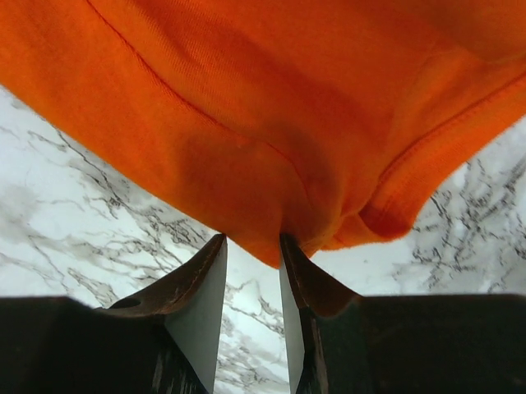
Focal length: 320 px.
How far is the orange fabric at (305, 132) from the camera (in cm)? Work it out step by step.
True size ≈ 16.1 cm
Opposite edges: (68, 132), (497, 132)
Apparent size = 497 - 68 = 429 px
Distance = focal length * true size / apparent size = 320 * 16.1 / 429 = 12.0 cm
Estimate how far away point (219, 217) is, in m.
0.145
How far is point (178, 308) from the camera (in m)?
0.070
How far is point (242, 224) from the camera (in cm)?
14.5
